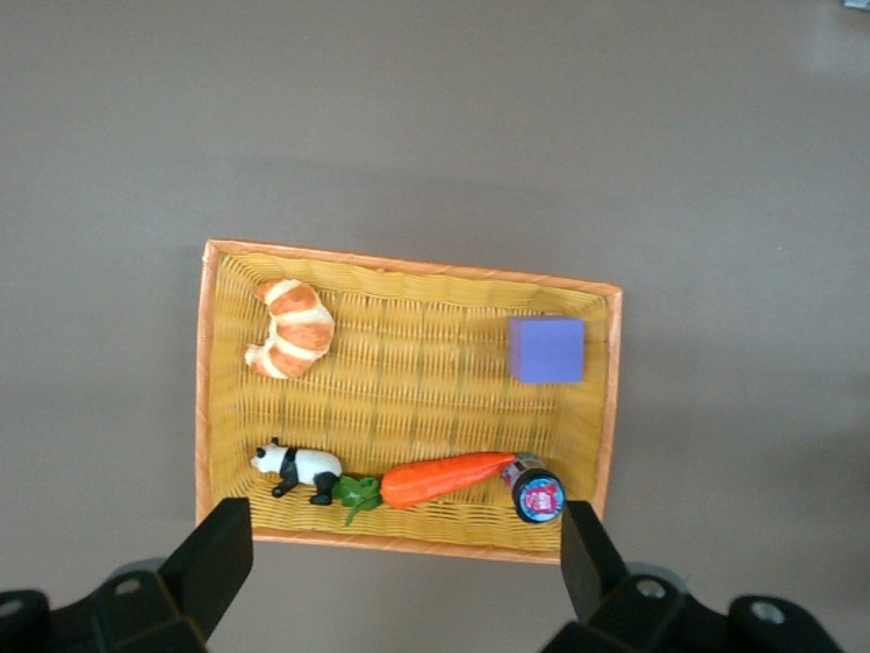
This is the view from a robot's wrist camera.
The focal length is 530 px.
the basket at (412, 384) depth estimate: 0.56 m
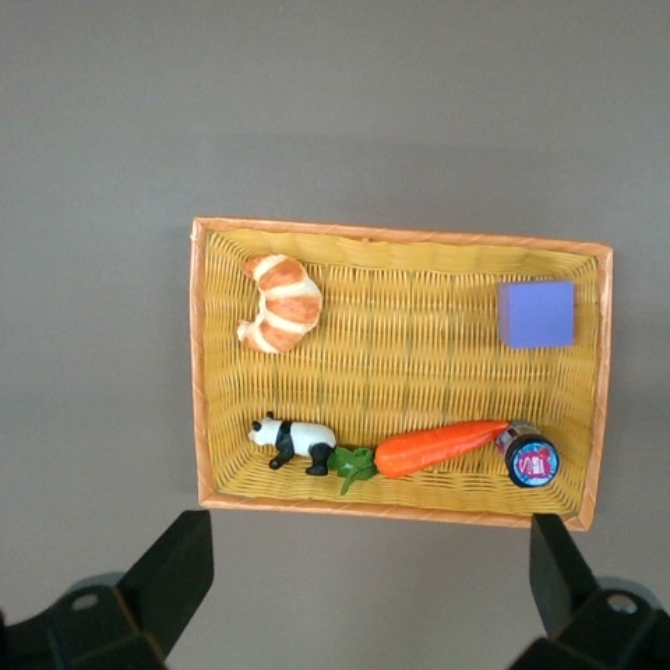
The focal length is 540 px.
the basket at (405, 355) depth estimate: 0.57 m
